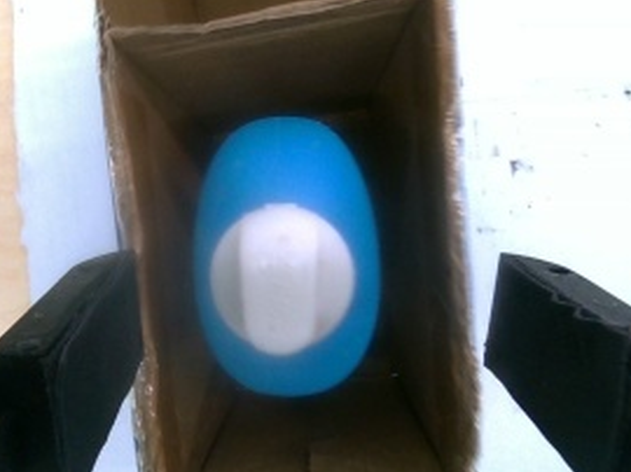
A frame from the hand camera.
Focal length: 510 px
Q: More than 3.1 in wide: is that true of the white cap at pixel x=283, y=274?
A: no
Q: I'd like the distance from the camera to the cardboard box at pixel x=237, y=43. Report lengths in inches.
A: 6.2 in
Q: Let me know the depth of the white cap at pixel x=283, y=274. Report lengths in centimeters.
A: 10.7 cm
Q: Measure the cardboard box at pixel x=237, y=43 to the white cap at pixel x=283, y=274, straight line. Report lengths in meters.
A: 0.087 m
